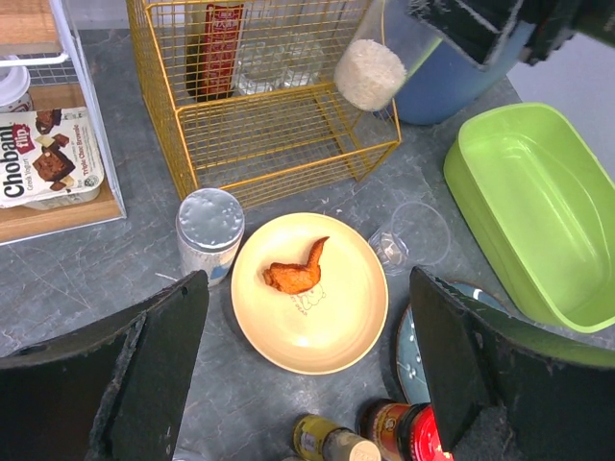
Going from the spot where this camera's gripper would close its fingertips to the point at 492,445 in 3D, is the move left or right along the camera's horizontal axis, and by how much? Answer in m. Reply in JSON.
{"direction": "right", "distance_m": 0.042}

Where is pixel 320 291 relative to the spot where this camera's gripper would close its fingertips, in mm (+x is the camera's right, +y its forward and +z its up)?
(11, 336, -58)

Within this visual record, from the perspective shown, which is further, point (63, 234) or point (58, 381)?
point (63, 234)

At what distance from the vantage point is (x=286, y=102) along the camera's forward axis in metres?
0.582

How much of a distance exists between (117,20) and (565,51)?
78.5cm

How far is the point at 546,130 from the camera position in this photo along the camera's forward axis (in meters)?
0.678

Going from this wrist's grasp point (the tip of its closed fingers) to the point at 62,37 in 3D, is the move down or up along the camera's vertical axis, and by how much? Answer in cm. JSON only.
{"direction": "up", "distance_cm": 13.8}

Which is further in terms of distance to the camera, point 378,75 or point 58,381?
point 378,75

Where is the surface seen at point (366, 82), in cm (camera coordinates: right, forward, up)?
(4.8, 33.9, 13.5)

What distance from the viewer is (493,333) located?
3.29 inches

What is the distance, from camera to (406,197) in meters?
0.589

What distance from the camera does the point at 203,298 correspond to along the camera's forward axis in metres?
0.142

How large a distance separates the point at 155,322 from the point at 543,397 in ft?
0.289

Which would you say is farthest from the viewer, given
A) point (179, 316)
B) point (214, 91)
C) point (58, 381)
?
point (214, 91)

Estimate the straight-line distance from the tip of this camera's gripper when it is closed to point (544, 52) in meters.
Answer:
0.203

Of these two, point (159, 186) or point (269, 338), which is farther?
point (159, 186)

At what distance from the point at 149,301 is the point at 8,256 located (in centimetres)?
39.8

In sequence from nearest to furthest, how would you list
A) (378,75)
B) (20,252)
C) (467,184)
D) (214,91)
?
1. (378,75)
2. (20,252)
3. (214,91)
4. (467,184)

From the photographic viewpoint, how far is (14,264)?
0.396m

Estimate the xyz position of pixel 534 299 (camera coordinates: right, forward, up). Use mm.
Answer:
(308, 519, -94)

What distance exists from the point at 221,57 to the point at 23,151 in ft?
0.753

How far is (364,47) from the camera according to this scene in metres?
0.319

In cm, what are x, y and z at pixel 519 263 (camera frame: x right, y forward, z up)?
(28.5, 51.8, -4.5)

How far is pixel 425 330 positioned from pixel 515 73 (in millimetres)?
869

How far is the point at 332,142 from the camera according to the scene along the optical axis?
58.3 cm

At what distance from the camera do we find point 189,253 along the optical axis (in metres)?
0.337
